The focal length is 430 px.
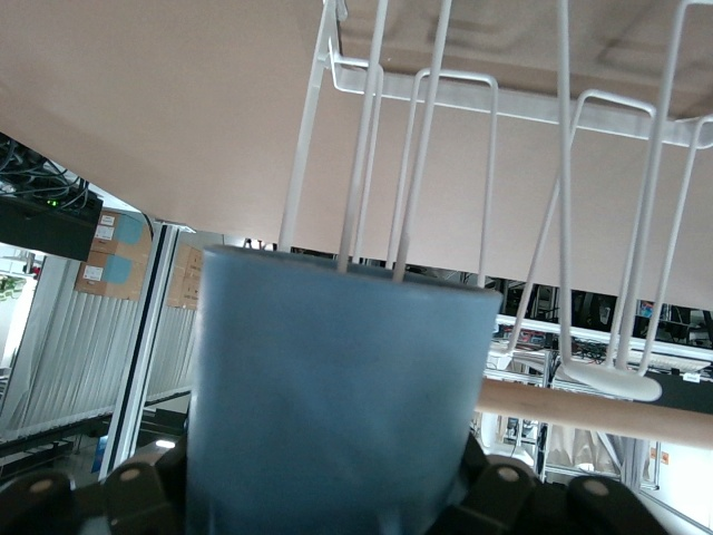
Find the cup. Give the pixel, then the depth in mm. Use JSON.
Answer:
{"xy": [333, 378], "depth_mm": 86}

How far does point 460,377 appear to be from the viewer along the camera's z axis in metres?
0.10

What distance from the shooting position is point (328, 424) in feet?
0.29

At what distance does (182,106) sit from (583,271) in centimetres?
61.5

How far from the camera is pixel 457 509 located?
88 millimetres

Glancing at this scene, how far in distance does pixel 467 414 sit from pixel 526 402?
73mm

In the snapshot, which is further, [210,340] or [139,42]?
[139,42]

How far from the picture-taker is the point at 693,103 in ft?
0.79

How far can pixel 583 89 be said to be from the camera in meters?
0.24

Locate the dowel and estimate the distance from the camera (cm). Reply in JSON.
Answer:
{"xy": [589, 408], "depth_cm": 16.4}

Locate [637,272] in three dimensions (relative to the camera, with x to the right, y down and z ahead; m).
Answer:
(0.114, 0.000, 0.175)

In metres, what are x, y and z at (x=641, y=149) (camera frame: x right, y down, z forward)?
(0.196, -0.085, 0.298)

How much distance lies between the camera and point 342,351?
0.09 m

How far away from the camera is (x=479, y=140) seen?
32.5 centimetres

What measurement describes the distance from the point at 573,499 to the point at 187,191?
0.61 metres

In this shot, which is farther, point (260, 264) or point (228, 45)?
point (228, 45)

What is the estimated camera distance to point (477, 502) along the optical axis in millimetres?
93

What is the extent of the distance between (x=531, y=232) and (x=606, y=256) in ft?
0.45

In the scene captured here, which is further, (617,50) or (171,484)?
(617,50)
